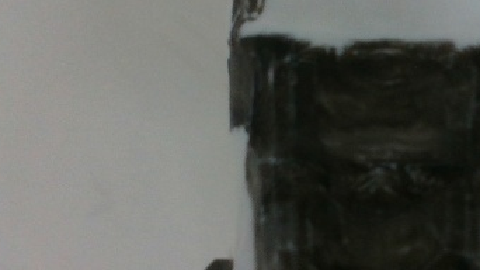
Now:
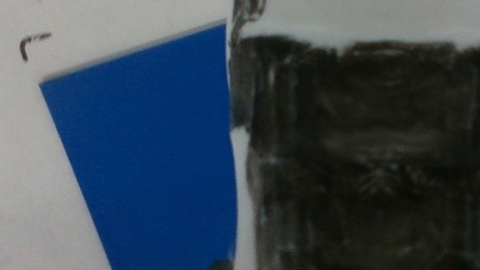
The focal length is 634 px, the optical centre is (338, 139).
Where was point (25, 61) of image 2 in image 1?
out of view
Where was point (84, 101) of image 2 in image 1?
out of view
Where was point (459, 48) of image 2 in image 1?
moved
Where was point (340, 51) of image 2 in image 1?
moved
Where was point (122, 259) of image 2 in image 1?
out of view
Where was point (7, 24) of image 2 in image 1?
out of view
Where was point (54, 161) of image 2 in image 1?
out of view
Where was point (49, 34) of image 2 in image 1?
out of view
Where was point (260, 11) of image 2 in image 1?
moved
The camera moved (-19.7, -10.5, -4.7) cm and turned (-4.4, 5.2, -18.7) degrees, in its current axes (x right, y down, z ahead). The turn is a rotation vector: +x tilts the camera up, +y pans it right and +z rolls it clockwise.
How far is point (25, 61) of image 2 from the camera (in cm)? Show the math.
Match in image 1: out of view, so can't triangulate
Depth ≈ 20.9 cm
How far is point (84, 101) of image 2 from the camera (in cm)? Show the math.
Match in image 1: out of view, so can't triangulate
Depth ≈ 20.4 cm
